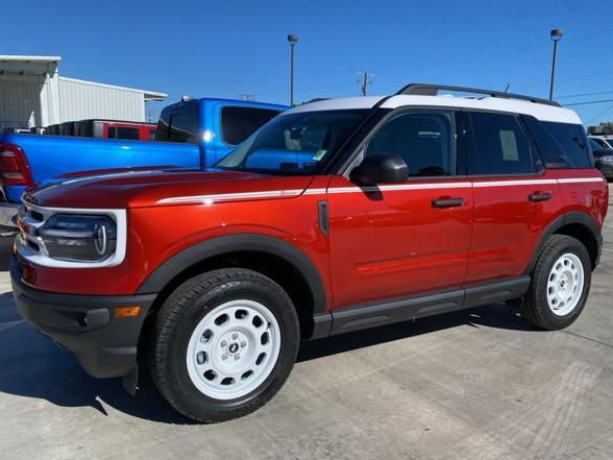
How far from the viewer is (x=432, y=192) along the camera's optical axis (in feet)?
11.1

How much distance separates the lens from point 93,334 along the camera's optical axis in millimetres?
2481

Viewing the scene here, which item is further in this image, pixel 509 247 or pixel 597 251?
pixel 597 251

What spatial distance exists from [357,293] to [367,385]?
0.61 meters

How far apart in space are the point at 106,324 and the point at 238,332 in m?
0.71

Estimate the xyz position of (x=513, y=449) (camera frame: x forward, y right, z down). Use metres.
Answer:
(2.66, 1.08, 1.15)

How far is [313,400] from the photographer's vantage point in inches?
122

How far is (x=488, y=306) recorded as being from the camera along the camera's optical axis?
5.15 meters

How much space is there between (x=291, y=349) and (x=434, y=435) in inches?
35.8

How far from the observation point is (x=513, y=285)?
4038mm

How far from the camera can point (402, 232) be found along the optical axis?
327 cm

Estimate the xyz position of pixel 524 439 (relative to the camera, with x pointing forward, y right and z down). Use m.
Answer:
(2.74, 1.18, 1.13)

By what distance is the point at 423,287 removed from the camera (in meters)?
3.52

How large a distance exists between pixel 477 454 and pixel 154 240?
1963 millimetres

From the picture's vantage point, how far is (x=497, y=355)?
3.85 metres

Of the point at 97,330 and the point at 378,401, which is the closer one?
the point at 97,330

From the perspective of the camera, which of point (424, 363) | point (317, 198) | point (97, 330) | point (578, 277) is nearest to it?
point (97, 330)

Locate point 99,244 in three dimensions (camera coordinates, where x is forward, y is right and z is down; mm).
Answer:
(2482, -1010, 71)

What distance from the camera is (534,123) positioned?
4.24 metres

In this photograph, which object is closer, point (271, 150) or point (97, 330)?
point (97, 330)

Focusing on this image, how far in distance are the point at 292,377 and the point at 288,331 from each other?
597mm

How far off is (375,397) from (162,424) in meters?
1.27

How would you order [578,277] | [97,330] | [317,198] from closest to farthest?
1. [97,330]
2. [317,198]
3. [578,277]
